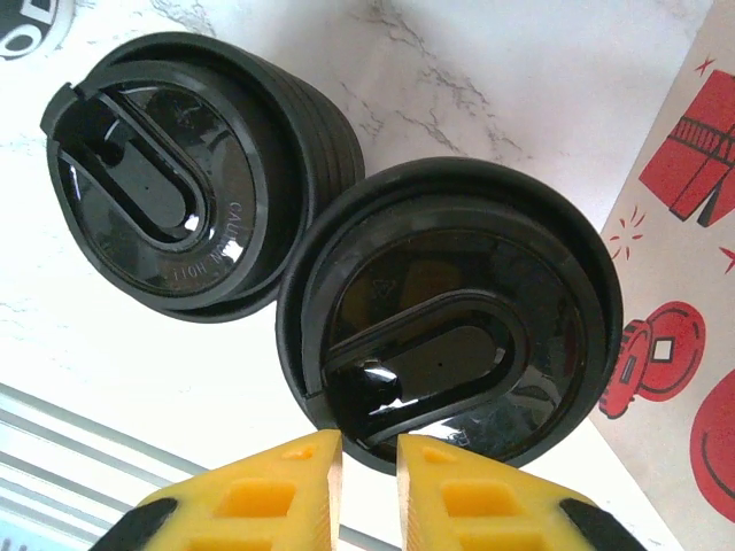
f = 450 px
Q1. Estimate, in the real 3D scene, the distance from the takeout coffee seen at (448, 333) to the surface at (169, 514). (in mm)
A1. Approximately 65 mm

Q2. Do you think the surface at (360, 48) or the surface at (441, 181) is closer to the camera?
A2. The surface at (441, 181)

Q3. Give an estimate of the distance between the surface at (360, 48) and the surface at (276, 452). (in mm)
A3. Approximately 180 mm

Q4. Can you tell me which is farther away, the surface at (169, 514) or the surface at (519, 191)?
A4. The surface at (519, 191)

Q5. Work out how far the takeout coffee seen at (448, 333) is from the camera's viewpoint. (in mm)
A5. Approximately 102 mm

